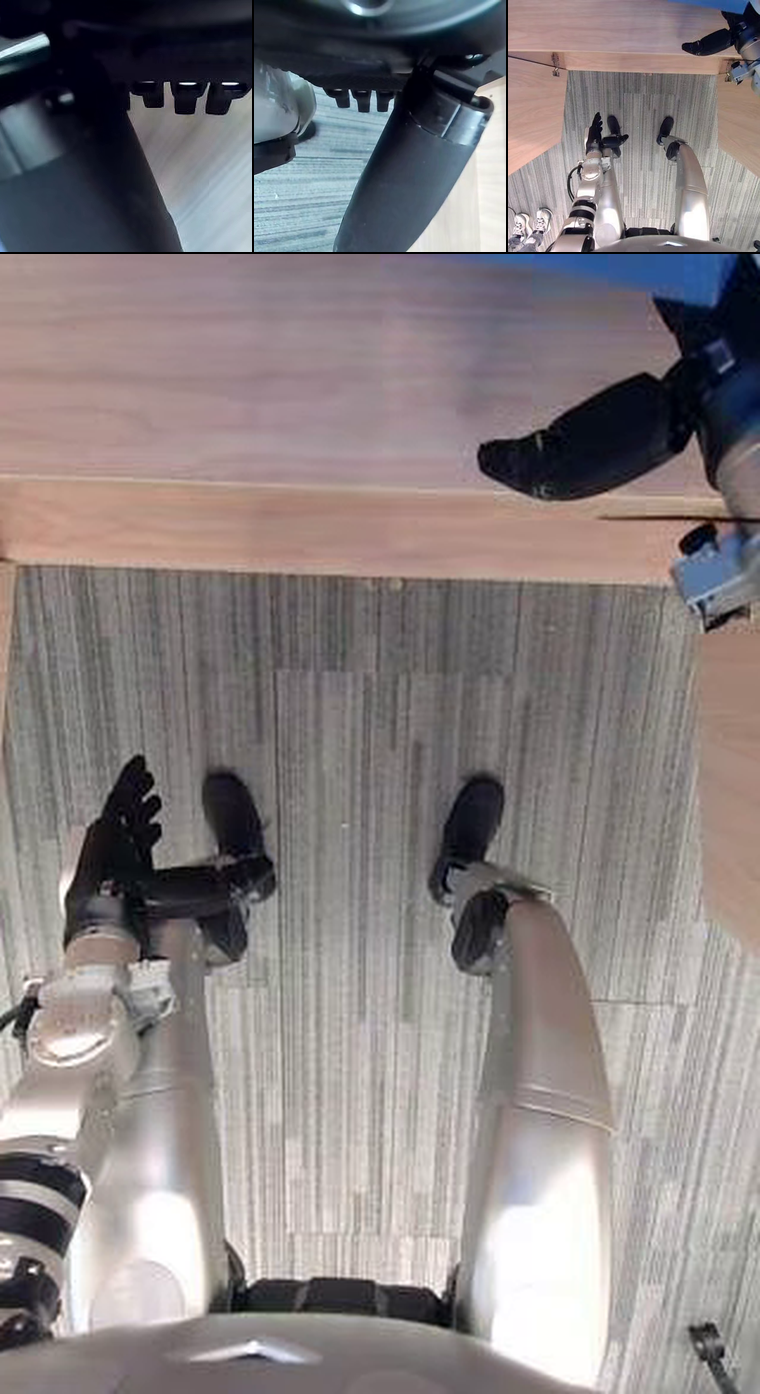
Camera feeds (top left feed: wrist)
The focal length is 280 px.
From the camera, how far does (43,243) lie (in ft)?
0.237

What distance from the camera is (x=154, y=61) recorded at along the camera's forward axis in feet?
0.227

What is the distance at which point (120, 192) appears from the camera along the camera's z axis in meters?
0.071

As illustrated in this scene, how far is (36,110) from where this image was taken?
60mm

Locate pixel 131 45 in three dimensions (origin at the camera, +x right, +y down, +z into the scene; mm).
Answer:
(1, -18, 62)

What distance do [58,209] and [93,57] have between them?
3.7 cm

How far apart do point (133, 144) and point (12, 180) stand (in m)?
0.030

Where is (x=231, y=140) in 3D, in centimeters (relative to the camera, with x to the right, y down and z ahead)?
(6.4, 0.9, 16.4)

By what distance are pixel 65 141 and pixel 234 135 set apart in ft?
0.417

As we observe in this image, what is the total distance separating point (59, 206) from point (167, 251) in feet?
0.116

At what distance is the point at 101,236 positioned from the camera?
0.233ft

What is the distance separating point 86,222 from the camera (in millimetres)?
70

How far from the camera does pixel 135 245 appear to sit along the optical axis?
0.241 ft

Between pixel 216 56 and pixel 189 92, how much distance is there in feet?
0.170

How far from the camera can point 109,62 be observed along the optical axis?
0.228ft

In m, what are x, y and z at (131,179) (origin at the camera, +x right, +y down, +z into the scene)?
(0.002, 0.014, 0.073)

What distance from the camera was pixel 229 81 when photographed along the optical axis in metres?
0.079
